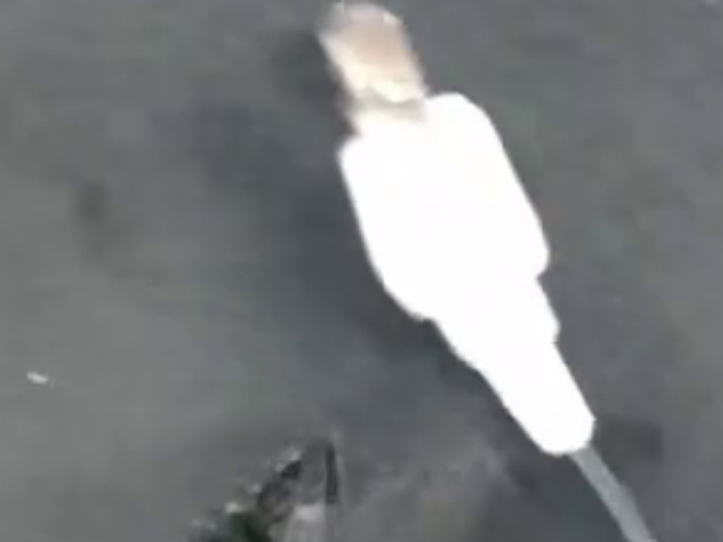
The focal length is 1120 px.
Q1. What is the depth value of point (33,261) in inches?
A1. Approx. 4.7 inches

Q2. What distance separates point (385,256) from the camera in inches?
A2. Approx. 4.5 inches

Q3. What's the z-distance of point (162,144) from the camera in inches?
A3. Approx. 4.5 inches

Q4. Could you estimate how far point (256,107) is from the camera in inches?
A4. Approx. 4.5 inches

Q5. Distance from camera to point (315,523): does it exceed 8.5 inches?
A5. No

